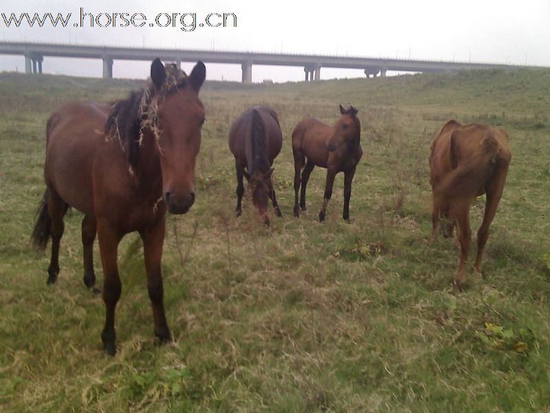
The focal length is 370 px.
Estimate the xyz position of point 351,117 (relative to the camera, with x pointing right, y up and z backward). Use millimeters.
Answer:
(1172, 1361, -5691)

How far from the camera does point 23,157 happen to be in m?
8.51

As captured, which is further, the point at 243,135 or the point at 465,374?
the point at 243,135

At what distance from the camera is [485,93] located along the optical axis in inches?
1109

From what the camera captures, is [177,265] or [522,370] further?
[177,265]

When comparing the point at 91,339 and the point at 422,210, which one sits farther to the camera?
the point at 422,210

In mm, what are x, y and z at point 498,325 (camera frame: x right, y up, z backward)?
(1766, -941, -2938)

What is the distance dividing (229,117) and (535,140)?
37.0 ft

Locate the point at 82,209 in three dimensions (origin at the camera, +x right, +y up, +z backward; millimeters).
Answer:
(-1619, -26, -3125)

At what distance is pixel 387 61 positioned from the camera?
6431 centimetres

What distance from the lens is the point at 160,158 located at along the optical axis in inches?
84.3

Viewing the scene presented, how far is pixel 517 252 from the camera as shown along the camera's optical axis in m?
4.41

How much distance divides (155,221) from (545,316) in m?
3.28

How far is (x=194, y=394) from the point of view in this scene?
7.52 feet

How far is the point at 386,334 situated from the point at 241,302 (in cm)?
128

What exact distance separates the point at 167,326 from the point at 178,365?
49 cm

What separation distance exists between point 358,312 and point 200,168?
5.57 metres

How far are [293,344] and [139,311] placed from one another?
143cm

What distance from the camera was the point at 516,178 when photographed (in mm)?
7957

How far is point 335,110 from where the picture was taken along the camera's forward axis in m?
20.4

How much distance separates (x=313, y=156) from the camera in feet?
21.3

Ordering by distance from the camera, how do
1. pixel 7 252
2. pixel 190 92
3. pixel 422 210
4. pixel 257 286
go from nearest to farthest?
pixel 190 92, pixel 257 286, pixel 7 252, pixel 422 210

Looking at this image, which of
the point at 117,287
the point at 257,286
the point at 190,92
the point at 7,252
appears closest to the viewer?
the point at 190,92
